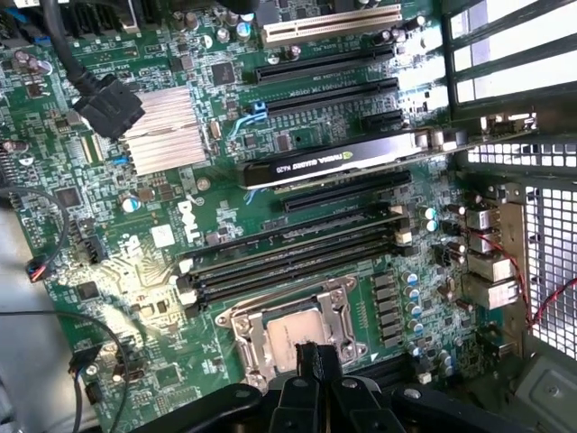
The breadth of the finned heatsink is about 41 millimetres.
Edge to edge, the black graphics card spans 14 millimetres.
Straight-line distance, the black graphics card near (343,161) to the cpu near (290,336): 139 millimetres.
